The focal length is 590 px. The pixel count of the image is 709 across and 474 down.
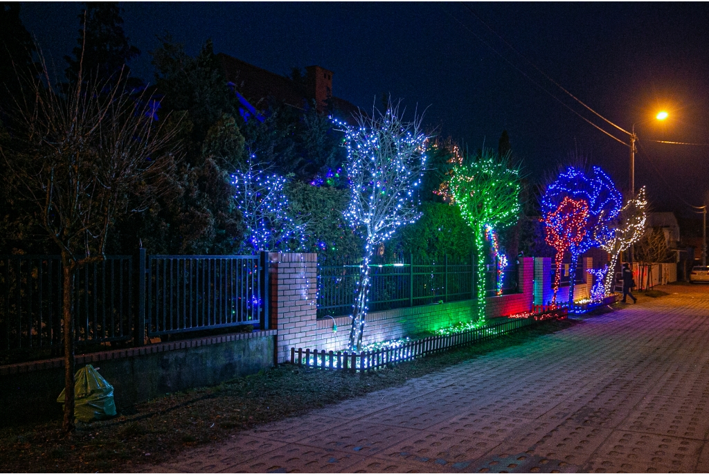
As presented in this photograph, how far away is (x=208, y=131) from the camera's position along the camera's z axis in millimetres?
11750

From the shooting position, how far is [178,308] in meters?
8.20

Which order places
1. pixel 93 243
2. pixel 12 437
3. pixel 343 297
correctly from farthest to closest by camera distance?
1. pixel 343 297
2. pixel 93 243
3. pixel 12 437

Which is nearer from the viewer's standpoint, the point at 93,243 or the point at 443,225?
the point at 93,243

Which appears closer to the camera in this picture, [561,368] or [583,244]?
[561,368]

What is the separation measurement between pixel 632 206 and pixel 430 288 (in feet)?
53.3

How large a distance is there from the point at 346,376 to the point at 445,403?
191cm

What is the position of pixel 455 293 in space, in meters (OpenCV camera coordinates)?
(2.74, 1.54, 15.88)

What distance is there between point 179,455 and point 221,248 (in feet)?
17.6

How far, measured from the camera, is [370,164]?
12.2 m

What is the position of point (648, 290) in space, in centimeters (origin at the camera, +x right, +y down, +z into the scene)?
(1655, 304, 3306)

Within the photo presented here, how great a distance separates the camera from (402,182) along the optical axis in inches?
452

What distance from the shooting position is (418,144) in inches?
497

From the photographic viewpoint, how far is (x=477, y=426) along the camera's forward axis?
652 centimetres

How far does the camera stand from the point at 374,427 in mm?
6488

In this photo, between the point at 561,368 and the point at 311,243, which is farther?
the point at 311,243

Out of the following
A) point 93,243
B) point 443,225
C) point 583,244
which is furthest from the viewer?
point 583,244

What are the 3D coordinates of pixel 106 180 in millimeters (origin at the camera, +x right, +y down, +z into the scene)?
(-2774, -628, 6578)

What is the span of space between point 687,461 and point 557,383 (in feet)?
11.8

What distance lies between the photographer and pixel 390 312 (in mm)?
12680

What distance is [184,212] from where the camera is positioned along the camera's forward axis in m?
9.46

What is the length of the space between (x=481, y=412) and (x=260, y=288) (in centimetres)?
411

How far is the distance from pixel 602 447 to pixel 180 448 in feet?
13.7
